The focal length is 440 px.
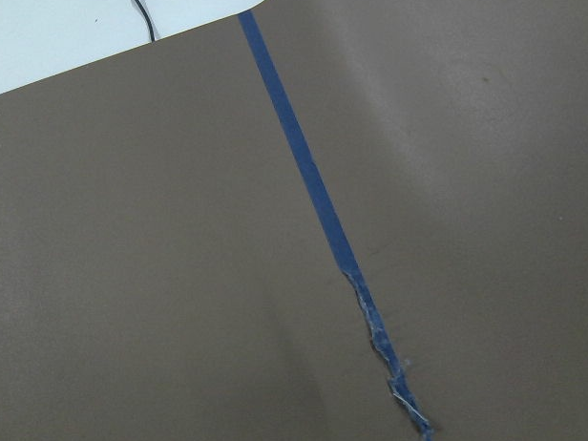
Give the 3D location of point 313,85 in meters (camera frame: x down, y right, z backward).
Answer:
(-0.086, 0.013, -0.285)

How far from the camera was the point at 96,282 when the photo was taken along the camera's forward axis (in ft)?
0.833

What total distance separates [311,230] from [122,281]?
11.1 centimetres

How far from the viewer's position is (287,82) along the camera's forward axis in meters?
0.288

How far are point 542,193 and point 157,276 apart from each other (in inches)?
8.62

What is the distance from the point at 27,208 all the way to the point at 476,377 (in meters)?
0.275

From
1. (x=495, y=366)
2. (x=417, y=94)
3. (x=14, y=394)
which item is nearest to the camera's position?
(x=495, y=366)

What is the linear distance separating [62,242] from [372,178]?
0.617 ft

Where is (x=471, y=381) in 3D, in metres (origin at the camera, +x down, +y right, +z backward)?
(0.077, 0.085, -0.213)

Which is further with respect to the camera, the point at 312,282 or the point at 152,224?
the point at 152,224

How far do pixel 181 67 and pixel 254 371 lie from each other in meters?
0.205

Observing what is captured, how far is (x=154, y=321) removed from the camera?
9.52 inches

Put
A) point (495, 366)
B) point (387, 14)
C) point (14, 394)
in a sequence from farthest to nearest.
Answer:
point (387, 14) > point (14, 394) > point (495, 366)

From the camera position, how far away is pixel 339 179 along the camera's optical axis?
0.259 m

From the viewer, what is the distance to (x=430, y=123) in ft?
0.872

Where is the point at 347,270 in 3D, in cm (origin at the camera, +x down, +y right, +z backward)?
(2.7, 2.9, -23.9)

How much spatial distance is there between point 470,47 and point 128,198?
23.5cm

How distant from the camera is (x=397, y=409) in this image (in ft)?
0.695

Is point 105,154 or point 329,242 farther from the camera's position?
point 105,154

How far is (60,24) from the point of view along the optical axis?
475 mm

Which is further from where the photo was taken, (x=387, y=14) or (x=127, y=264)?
(x=387, y=14)

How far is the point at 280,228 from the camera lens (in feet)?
0.828

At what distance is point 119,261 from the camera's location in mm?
257
